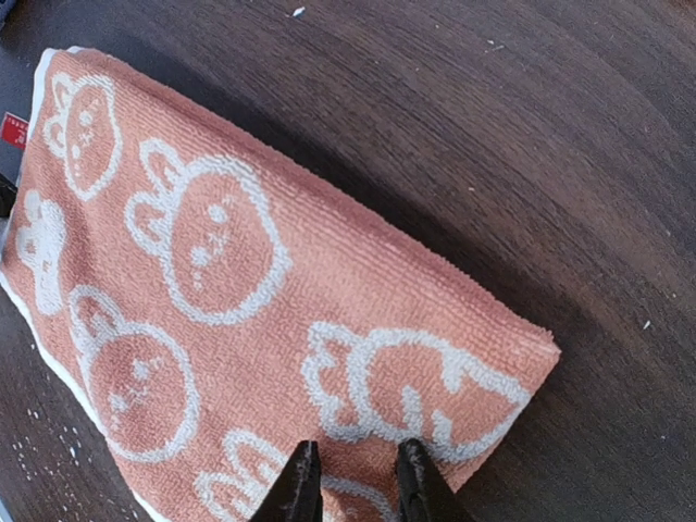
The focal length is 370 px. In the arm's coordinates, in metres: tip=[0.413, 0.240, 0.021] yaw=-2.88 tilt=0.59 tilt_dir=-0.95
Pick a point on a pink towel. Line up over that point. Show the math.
Pink towel: at (228, 312)
Spot straight below the gripper: (359, 456)
Gap right in the image ≈ -0.036 m
Gap up in the image ≈ 0.041 m
Image right, in the arm's axes = (cos(yaw), sin(yaw)) = (cos(-2.88), sin(-2.88)) = (-0.966, -0.259)
Image up, in the arm's axes = (-sin(yaw), cos(yaw)) = (0.259, -0.966)
Move = gap right * image right + gap up * image up = -0.036 * (-0.966, -0.259) + 0.041 * (0.259, -0.966) = (0.045, -0.030) m
Goal = tip + move = (0.413, 0.240) + (0.045, -0.030) = (0.458, 0.210) m
Distance to move = sqrt(0.045^2 + (-0.030)^2) = 0.054 m
Already lined up (within 0.02 m)? 0.054 >= 0.02, so no
